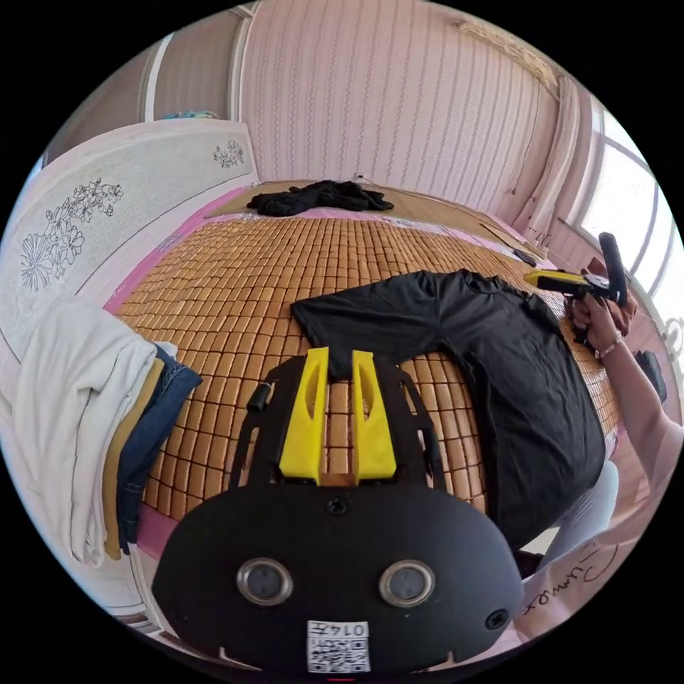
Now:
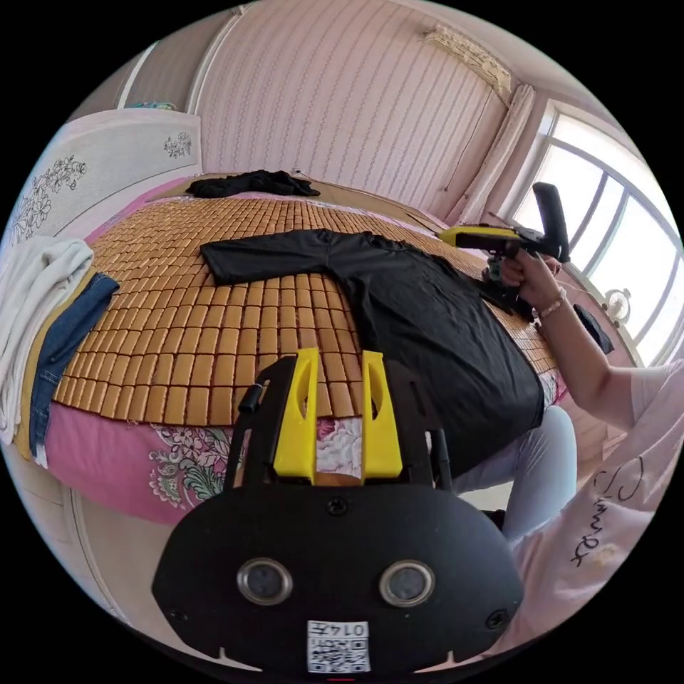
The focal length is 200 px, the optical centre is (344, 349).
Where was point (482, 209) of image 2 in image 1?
[550, 214]
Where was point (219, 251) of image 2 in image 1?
[315, 314]
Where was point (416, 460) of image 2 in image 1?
on the gripper
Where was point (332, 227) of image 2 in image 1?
[426, 264]
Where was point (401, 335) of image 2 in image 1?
[513, 431]
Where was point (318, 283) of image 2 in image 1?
[439, 370]
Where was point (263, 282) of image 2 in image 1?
hidden
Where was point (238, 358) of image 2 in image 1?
hidden
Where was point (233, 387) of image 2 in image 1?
hidden
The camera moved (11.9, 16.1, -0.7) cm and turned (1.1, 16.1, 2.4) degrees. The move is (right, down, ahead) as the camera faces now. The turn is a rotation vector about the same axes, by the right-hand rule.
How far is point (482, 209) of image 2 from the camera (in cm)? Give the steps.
Match in image 1: (550, 214)
Lens distortion: too large to triangulate
Depth: about 168.1 cm
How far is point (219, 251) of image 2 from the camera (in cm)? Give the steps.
Match in image 1: (315, 314)
Lens distortion: too large to triangulate
Depth: about 36.3 cm
